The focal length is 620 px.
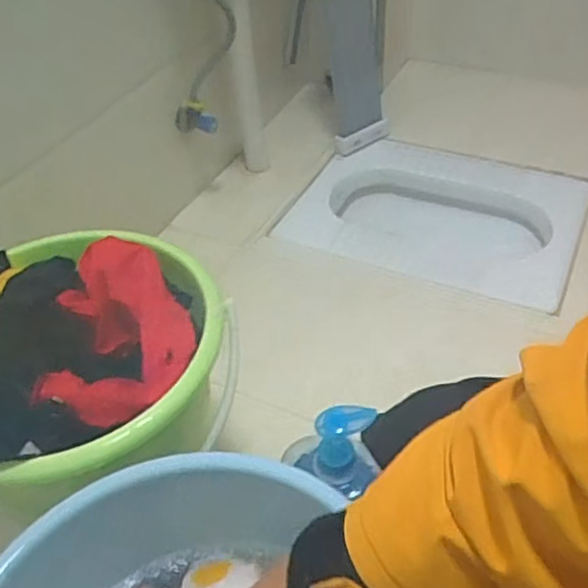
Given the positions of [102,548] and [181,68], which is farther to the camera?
[181,68]

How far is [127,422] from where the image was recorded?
0.553m

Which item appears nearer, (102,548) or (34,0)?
(102,548)

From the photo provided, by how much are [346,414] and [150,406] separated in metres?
0.176

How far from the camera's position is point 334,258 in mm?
1126

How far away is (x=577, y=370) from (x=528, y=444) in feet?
0.121

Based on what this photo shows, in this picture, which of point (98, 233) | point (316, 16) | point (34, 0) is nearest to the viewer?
point (98, 233)

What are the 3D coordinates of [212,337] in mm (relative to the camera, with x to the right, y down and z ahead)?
(-79, 42, 608)

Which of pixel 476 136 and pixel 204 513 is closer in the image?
pixel 204 513

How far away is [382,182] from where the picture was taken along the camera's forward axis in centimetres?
131.6

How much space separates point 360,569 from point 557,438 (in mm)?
121

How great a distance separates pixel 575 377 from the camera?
0.256m

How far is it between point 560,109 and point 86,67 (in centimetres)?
108.9

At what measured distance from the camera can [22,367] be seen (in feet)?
2.160

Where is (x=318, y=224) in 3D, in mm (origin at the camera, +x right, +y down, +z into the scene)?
(48, -133, 1199)

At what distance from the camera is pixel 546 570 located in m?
0.263

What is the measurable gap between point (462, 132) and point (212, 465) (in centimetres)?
124.2

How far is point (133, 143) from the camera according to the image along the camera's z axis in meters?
1.160

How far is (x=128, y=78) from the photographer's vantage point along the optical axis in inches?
42.64

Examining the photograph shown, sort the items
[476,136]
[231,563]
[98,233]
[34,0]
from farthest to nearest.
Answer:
1. [476,136]
2. [34,0]
3. [98,233]
4. [231,563]

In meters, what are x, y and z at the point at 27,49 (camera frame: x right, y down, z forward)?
(-0.421, -0.385, 0.986)

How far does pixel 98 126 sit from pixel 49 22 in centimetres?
19.0

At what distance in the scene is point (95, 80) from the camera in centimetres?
105.5
